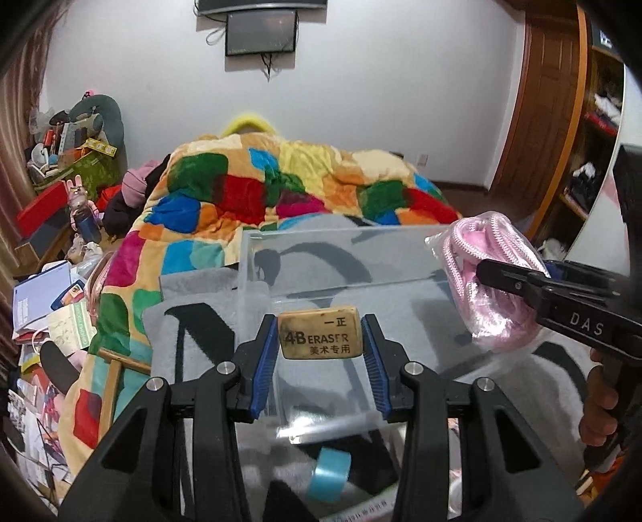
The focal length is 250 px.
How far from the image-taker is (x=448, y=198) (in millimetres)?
1872

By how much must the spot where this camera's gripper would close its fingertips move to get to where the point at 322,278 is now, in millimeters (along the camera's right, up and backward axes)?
(1, 16, -112)

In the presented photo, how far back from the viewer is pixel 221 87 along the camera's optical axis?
1.122m

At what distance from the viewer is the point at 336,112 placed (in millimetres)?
1401

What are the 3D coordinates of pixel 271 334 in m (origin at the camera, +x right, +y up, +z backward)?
(-0.021, -0.031, -0.098)

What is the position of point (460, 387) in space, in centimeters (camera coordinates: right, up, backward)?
(4.7, -4.3, -6.6)

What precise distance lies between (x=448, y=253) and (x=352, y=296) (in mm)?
109

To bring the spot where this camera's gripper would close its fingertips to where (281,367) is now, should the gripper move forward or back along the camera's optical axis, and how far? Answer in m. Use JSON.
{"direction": "forward", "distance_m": 0.057}

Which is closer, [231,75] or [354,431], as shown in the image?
[354,431]

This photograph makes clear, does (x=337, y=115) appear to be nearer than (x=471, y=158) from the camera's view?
Yes

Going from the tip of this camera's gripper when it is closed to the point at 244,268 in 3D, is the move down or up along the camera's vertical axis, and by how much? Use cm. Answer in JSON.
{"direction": "up", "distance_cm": 2.9}

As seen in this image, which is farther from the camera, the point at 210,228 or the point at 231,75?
the point at 231,75

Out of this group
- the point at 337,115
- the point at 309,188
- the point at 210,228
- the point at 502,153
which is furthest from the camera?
the point at 502,153

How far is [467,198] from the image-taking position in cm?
192.1

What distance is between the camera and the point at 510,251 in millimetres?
142

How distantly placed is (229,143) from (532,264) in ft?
2.346

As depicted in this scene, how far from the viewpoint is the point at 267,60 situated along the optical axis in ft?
3.497

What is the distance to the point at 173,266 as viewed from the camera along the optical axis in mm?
399

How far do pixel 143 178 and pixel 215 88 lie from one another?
89.6 centimetres

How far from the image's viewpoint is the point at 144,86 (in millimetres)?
924

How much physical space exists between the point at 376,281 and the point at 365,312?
4.0 cm

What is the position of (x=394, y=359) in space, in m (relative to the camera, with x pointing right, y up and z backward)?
(0.026, -0.035, -0.081)

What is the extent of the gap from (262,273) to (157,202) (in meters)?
0.492

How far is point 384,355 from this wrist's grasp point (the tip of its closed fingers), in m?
0.053

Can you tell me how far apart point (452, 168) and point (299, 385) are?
225.6 cm

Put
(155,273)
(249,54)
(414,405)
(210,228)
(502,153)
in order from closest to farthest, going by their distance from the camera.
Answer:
(414,405)
(155,273)
(210,228)
(249,54)
(502,153)

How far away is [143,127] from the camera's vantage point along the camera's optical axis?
3.624ft
